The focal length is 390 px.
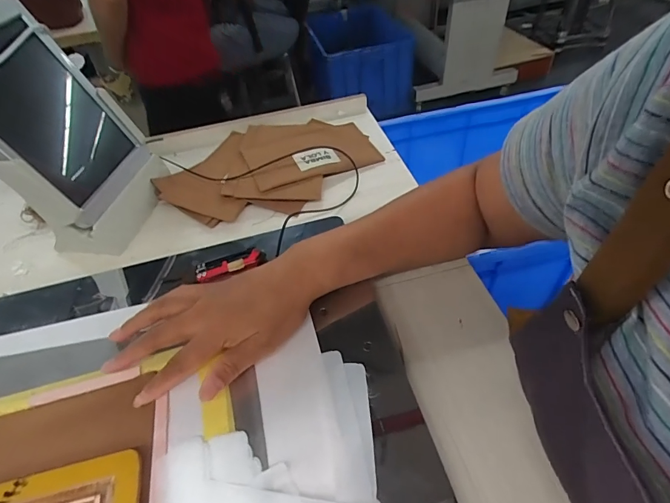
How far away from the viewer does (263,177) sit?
1.715ft

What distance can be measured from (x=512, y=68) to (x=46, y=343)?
8.255 ft

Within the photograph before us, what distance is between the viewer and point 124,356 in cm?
33.0

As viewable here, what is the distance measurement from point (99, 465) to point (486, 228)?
0.381m

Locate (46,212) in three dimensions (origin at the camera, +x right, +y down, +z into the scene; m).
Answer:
(-0.319, -0.043, 0.434)

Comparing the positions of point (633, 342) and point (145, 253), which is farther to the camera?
point (145, 253)

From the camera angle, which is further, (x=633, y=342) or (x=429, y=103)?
(x=429, y=103)

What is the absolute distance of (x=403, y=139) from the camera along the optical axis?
707mm

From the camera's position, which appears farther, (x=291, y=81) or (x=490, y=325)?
(x=291, y=81)

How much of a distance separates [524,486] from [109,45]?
1.205 m

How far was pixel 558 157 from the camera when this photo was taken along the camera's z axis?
0.268 metres

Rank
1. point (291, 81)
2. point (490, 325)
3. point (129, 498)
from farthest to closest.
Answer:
point (291, 81)
point (490, 325)
point (129, 498)

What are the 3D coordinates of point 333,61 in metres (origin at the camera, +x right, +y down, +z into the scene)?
(-0.008, -0.946, 1.956)

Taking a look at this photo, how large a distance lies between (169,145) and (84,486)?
1.547 ft

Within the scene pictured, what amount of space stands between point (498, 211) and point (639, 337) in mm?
211

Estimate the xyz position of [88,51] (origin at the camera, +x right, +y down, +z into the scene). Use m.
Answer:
(-0.936, -0.757, 1.490)

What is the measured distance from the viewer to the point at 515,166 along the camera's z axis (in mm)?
314

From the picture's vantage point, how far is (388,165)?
0.545m

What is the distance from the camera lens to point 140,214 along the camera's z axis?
52.1cm

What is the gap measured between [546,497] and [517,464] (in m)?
0.024

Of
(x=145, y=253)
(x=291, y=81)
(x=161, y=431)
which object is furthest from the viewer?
(x=291, y=81)

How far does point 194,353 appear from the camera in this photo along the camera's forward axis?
0.320 metres

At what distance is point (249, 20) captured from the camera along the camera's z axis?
170.2 centimetres
